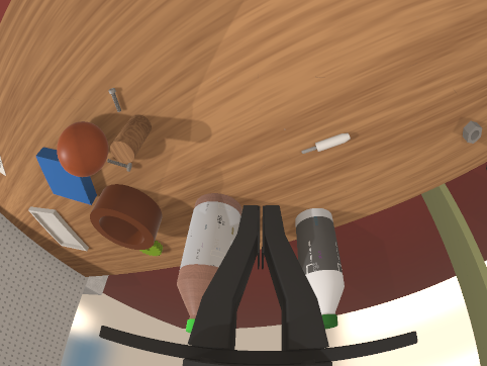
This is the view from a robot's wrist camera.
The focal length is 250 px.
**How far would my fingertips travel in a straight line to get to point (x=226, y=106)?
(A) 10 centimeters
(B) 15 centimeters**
B

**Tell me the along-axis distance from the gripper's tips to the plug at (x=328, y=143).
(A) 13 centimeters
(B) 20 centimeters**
A

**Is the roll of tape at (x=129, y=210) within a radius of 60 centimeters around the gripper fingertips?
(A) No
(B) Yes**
B

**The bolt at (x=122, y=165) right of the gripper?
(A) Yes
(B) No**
B

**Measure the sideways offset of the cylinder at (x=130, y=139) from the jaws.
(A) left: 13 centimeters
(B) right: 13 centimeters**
A

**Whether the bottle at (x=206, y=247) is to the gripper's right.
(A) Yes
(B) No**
B

